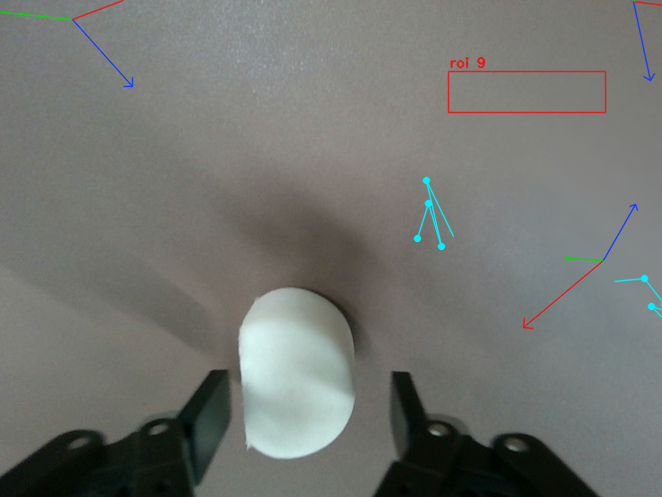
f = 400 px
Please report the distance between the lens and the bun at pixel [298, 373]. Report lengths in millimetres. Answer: 140 millimetres
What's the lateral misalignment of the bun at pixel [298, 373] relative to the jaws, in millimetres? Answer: 2 millimetres to the left
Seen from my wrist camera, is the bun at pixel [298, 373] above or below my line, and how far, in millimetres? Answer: 22 millimetres up
